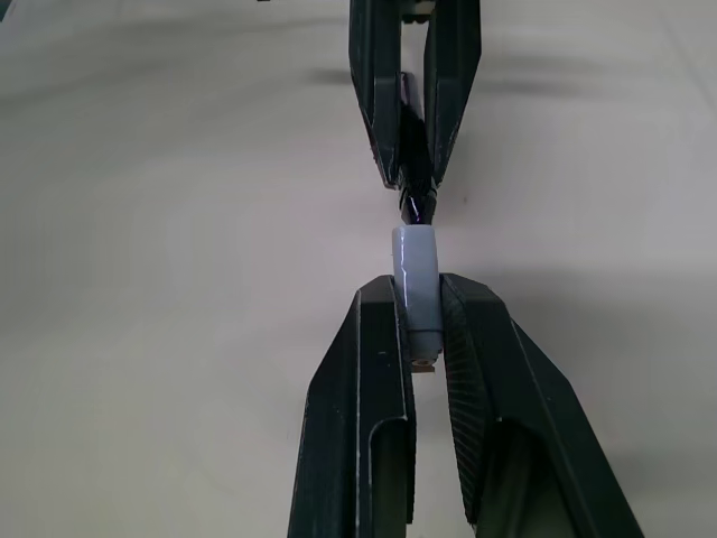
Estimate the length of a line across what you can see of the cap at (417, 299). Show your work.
Actual span ≈ 3.1 cm
Endpoints: (411, 225), (424, 365)
Apparent span = √((424 - 411)² + (365 - 225)²) = 141 px
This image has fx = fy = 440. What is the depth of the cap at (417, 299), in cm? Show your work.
Depth = focal length · actual span / apparent span = 440 · 3.1 / 141 = 9.7 cm
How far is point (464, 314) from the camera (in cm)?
7.5
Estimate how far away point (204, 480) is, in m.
0.145
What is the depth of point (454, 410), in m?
0.078
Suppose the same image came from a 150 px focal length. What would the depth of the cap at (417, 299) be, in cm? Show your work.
Depth = focal length · actual span / apparent span = 150 · 3.1 / 141 = 3.3 cm
